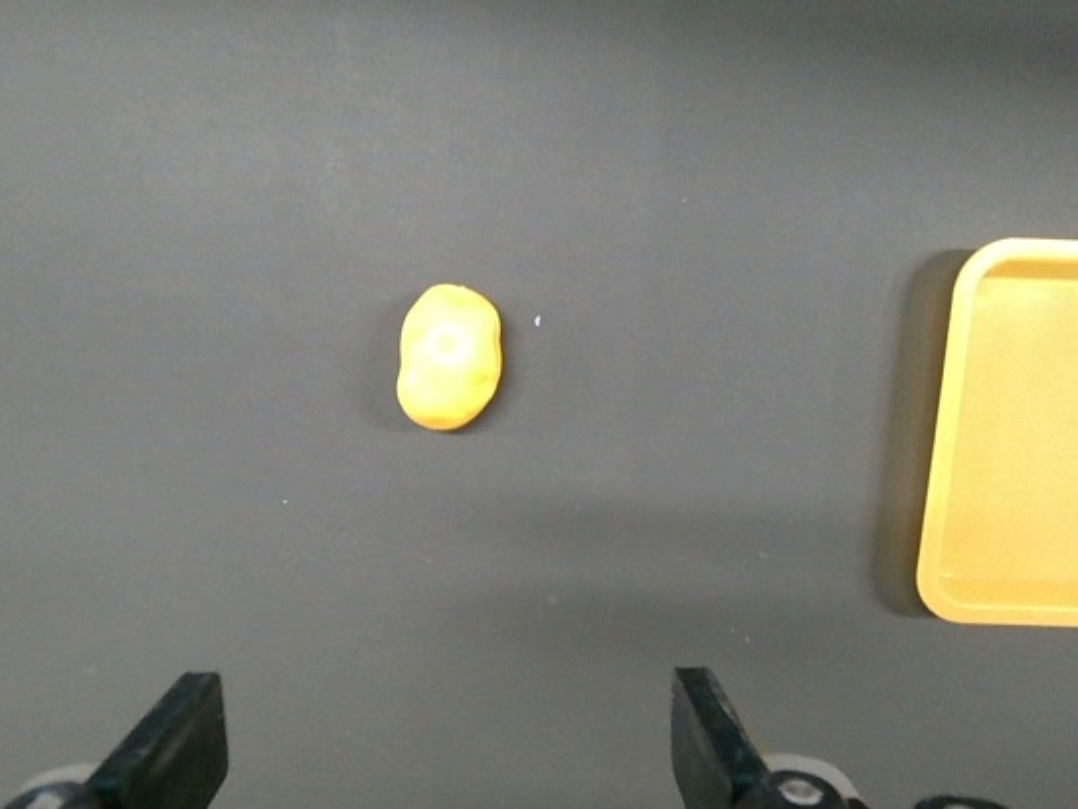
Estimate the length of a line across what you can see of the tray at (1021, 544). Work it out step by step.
Real size ≈ 26.3 cm
Edges: (1021, 240), (1021, 622)
Size in the image = 622 - 240 = 382 px
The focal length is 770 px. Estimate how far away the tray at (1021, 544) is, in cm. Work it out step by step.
Depth = focal length * real size / size in the image = 770 * 26.3 / 382 = 53.0 cm
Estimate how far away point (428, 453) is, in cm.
54.1
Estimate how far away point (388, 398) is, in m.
0.534
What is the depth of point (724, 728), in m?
0.124
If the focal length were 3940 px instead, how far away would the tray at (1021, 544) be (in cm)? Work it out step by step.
Depth = focal length * real size / size in the image = 3940 * 26.3 / 382 = 271.3 cm
